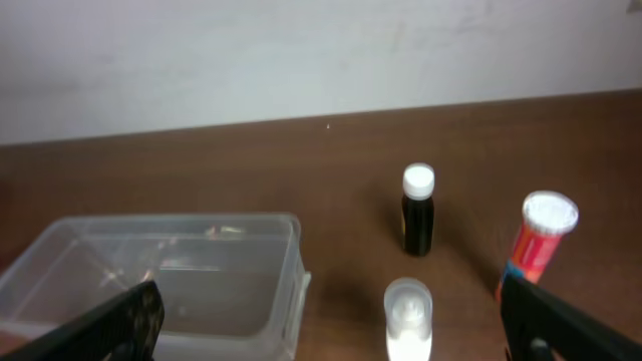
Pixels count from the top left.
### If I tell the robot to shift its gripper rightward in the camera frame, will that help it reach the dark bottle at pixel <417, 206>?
yes

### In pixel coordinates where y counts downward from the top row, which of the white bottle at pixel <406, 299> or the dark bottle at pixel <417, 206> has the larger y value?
the white bottle

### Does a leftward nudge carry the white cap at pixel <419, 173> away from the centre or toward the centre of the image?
toward the centre

